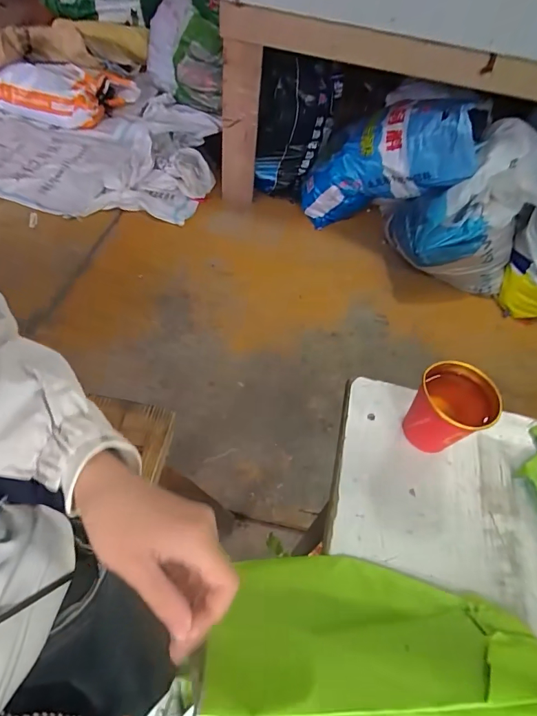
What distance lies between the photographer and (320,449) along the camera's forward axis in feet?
3.978

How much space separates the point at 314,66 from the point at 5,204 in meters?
1.431

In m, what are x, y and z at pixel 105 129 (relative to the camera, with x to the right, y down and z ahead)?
(-0.868, -1.217, 2.171)

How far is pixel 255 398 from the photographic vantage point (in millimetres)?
1310

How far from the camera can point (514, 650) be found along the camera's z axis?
30.2 centimetres

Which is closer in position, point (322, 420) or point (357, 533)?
point (357, 533)

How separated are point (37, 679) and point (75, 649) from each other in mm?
29

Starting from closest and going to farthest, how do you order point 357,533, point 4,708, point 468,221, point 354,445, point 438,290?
point 4,708
point 357,533
point 354,445
point 468,221
point 438,290

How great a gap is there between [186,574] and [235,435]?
94.6 centimetres

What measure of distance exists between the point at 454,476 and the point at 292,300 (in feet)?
3.838

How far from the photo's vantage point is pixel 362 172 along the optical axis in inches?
61.33

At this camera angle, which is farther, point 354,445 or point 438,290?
point 438,290

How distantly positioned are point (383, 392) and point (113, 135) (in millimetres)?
2231

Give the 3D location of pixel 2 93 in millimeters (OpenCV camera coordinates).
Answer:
(-1416, -1409, 2167)

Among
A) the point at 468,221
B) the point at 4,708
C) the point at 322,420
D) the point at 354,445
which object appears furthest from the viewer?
the point at 468,221

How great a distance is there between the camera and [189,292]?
1555 mm

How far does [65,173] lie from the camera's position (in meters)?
1.891

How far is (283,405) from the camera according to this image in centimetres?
130.2

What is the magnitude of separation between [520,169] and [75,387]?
161.0cm

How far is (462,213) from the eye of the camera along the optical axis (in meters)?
1.383

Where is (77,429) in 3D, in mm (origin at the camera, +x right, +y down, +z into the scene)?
(-133, 50, 284)

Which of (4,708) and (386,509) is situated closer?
(4,708)

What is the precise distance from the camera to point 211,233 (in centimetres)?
177.4
